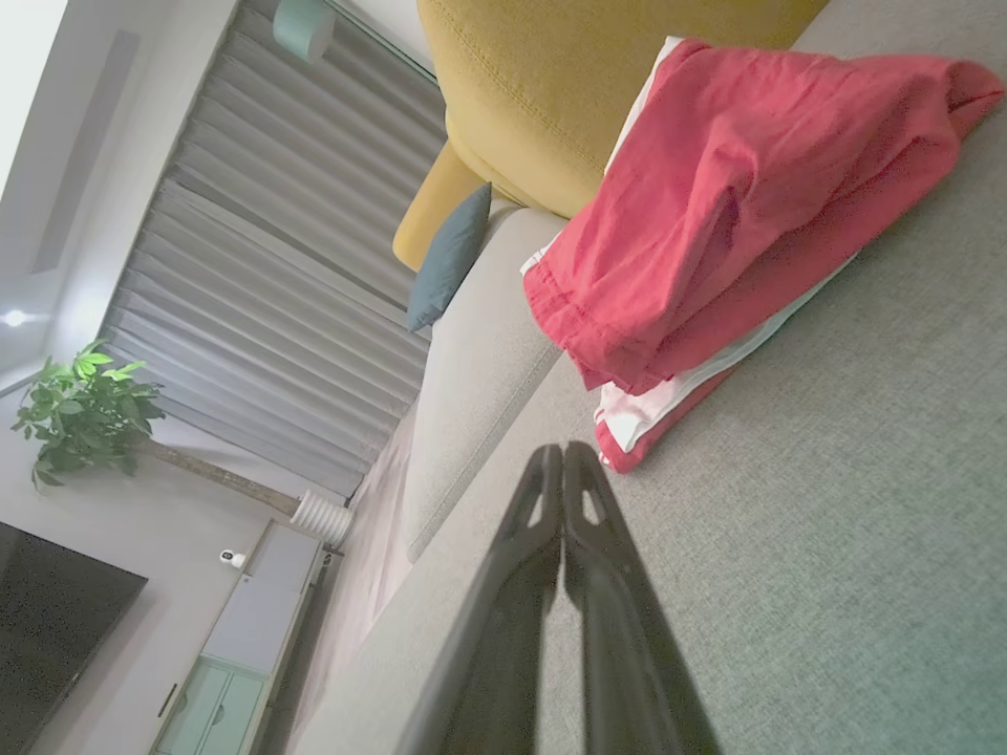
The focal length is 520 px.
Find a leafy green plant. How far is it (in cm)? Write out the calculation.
Location: (86, 414)
Endpoints: (67, 363), (108, 468)
Apparent size = √((108 − 67)² + (468 − 363)²) = 113 px
True size ≈ 66.3 cm
Depth = focal length × true size / apparent size = 520 × 66.3 / 113 = 305.1 cm
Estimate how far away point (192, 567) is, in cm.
292.1
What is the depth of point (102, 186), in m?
3.138
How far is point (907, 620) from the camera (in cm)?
13.6
